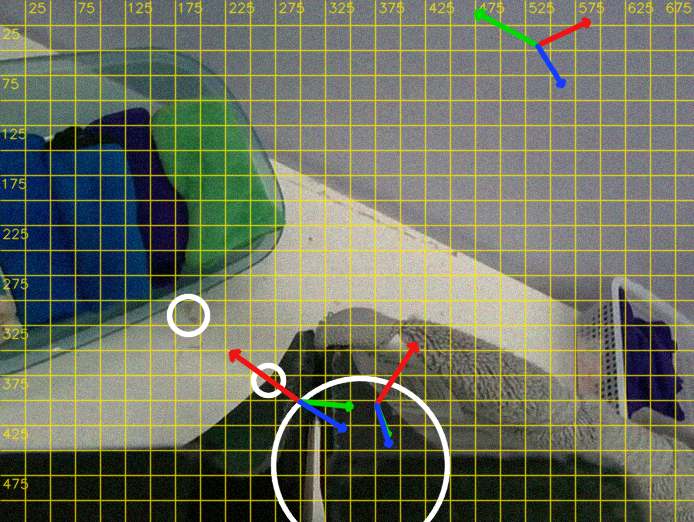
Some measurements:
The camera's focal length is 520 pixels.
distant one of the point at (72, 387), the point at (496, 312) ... the point at (496, 312)
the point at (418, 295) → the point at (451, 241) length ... 4.8 inches
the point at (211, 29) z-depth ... 20.8 inches
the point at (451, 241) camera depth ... 31.3 inches
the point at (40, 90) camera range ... 18.5 inches
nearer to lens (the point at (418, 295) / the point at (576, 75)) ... the point at (576, 75)
